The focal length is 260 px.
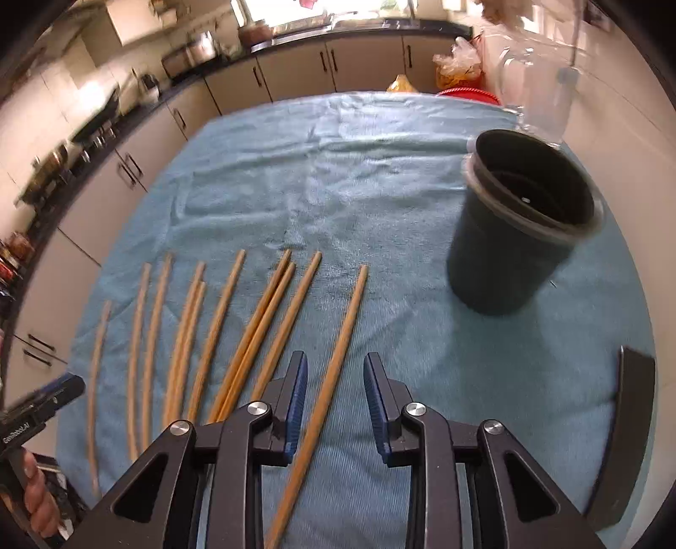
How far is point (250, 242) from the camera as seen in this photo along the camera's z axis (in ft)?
0.741

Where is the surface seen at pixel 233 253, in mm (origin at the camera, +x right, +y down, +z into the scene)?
(-91, -36, 224)

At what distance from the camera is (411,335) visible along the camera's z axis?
0.162 meters

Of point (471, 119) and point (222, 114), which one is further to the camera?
point (222, 114)

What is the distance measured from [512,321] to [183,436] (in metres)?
0.197

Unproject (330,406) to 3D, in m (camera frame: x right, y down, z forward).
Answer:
(-0.002, 0.070, 0.150)

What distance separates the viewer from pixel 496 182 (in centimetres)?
8.6

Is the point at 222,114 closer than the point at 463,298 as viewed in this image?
No

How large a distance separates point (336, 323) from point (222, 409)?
10.1 centimetres

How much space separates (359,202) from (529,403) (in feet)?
0.699

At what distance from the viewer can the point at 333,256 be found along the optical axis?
0.202m

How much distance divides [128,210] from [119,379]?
95.9cm

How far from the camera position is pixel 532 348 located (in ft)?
0.456

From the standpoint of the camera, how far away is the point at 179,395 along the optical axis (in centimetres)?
16.4

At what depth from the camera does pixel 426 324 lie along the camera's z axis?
0.539 feet

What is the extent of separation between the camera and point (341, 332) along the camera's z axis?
6.62 inches
